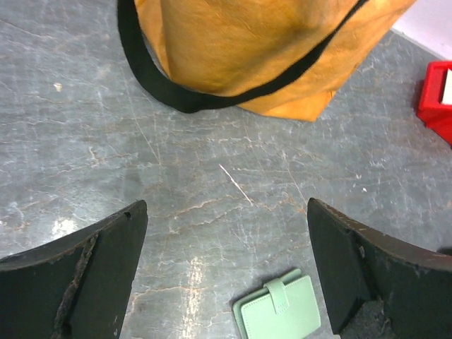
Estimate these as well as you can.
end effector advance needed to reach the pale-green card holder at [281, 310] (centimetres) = 0.6
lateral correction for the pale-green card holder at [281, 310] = right
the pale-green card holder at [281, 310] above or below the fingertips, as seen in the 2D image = below
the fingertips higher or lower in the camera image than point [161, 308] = higher
